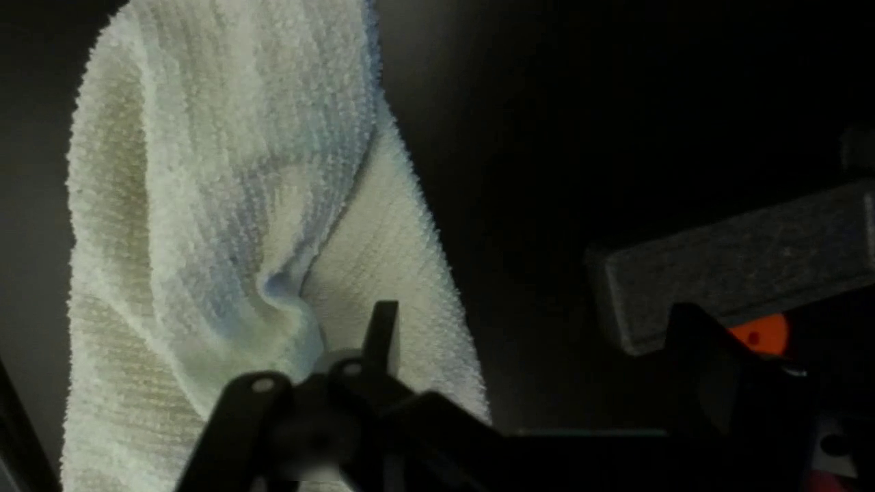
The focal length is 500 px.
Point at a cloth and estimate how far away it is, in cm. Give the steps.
Position in the image: (238, 206)
Edges: (74, 246), (441, 246)
Apparent size = 441 - 74 = 367 px
Physical size ≈ 13.9 cm
Depth = focal length * physical size / apparent size = 500 * 13.9 / 367 = 18.9 cm
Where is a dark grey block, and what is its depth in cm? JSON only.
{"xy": [737, 264], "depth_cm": 21.7}
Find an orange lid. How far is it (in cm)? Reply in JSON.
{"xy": [761, 333], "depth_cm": 24.4}
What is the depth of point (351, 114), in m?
0.18
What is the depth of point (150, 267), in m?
0.19
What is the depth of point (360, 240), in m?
0.21
